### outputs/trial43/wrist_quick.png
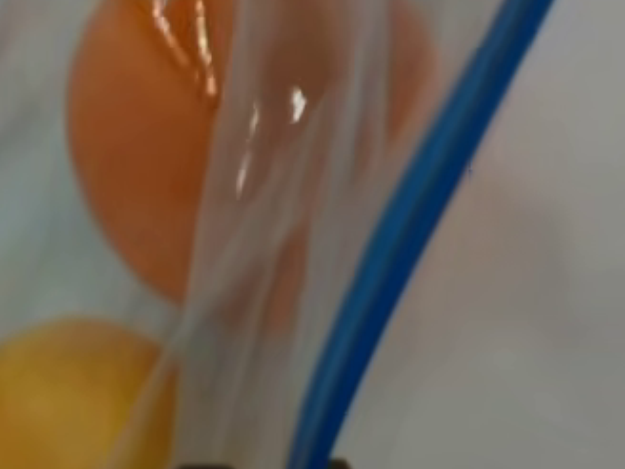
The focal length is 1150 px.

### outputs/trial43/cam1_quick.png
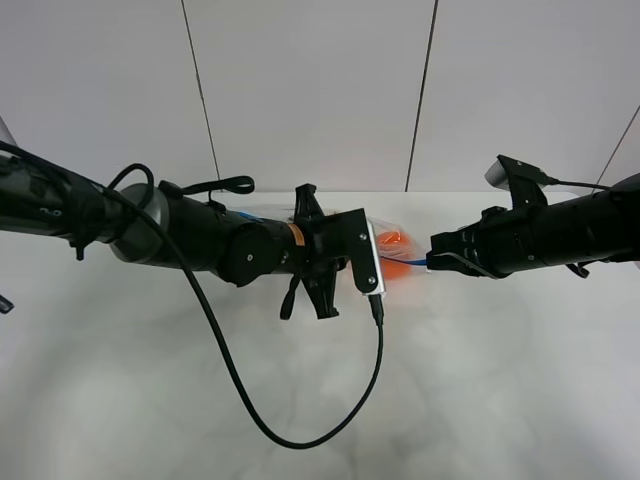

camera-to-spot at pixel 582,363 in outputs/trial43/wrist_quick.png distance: 22 centimetres
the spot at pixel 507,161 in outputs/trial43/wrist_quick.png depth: 24 centimetres
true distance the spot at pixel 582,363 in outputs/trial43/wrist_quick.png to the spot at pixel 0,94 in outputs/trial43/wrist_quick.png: 20 centimetres
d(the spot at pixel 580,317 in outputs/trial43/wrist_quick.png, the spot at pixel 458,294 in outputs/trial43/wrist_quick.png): 3 centimetres
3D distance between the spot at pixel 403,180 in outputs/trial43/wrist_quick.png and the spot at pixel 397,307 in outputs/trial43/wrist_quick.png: 3 centimetres
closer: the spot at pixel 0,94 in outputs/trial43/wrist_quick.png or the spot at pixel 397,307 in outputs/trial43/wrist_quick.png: The spot at pixel 397,307 in outputs/trial43/wrist_quick.png
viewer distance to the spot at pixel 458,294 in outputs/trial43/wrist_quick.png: 24 centimetres
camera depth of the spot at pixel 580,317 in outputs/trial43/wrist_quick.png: 22 centimetres
